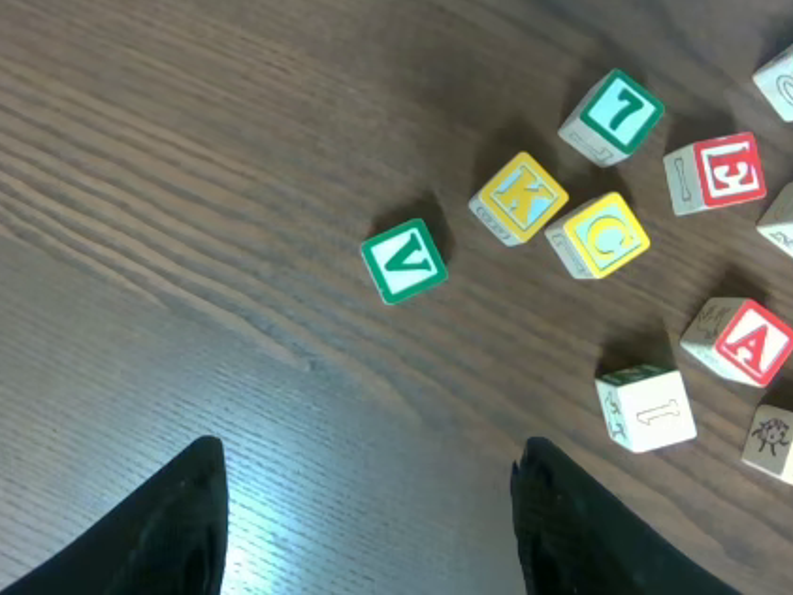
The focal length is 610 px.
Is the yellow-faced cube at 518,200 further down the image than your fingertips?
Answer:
No.
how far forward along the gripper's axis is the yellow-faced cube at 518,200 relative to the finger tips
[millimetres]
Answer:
184 millimeters forward.
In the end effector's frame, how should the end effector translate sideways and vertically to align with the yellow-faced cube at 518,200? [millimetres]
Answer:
The gripper should go 68 millimeters right and 25 millimeters down.
